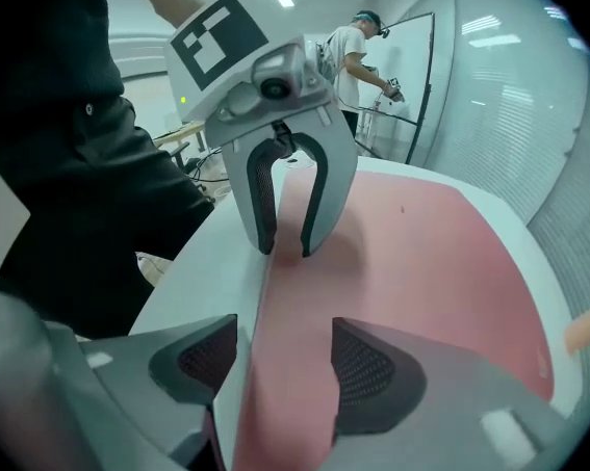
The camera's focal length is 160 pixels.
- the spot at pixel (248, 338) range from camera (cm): 10.6
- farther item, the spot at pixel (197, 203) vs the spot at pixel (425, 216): spot at pixel (197, 203)
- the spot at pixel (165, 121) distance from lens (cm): 139.6
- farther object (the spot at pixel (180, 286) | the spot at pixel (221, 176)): spot at pixel (221, 176)
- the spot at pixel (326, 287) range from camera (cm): 13.6
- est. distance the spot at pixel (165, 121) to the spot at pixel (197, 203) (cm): 226.6
